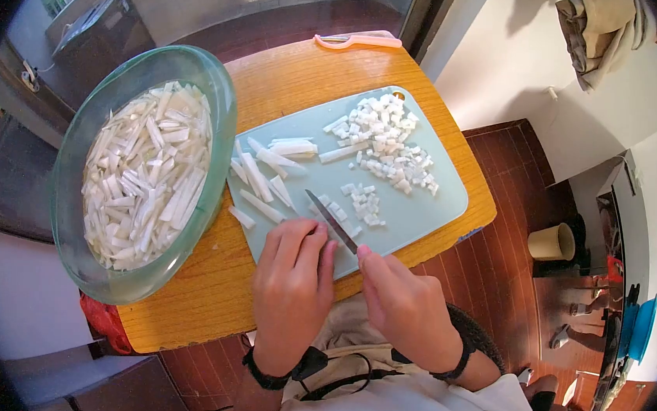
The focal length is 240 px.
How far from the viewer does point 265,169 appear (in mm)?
286

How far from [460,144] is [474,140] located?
1194 mm

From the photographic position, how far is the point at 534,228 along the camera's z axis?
44.93 inches

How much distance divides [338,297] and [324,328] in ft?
0.918

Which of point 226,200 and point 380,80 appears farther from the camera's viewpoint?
point 380,80

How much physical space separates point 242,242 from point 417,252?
0.215 metres

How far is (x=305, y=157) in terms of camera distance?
0.970ft

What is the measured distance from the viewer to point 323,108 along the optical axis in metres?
0.315

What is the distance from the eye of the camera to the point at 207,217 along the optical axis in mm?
182

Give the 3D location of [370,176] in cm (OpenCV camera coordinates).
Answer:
(5.2, -3.6, 29.5)

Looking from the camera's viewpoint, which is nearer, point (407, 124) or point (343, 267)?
point (343, 267)

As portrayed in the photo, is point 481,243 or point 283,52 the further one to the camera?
point 481,243

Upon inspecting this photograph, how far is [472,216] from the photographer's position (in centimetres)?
29.9

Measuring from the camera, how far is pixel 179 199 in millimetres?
218

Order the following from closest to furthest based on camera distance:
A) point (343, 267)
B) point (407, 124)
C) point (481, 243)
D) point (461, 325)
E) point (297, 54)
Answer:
point (343, 267)
point (407, 124)
point (297, 54)
point (461, 325)
point (481, 243)

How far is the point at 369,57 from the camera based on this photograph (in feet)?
1.147

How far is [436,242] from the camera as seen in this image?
29.0cm

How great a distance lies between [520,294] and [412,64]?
1405 mm

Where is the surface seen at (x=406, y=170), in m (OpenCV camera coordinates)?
(0.101, -0.046, 0.299)

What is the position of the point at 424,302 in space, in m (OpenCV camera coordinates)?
(0.083, 0.085, 0.187)

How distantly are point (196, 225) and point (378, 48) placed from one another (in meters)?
0.395

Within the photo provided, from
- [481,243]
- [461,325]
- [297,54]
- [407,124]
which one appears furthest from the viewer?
[481,243]

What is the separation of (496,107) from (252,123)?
137.0 centimetres
